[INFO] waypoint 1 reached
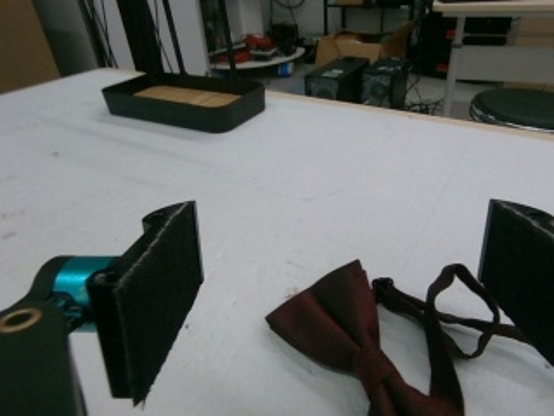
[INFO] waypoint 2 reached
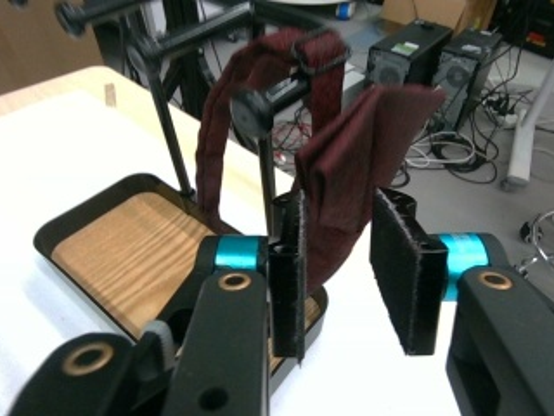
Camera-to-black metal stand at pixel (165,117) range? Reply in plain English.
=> Its depth is about 9.7 inches.
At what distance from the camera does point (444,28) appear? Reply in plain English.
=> About 58.2 inches from the camera.
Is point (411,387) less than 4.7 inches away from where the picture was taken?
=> No.
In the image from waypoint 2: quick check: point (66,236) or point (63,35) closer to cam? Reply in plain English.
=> Pretty sure it's point (66,236).
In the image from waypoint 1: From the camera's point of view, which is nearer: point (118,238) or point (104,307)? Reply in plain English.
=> Point (104,307) is closer.
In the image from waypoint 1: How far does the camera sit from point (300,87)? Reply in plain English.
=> It's about 108.9 inches away.
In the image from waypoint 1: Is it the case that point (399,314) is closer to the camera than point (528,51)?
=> Yes.
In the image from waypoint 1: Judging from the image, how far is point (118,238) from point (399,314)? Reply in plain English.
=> Roughly 7.7 inches.
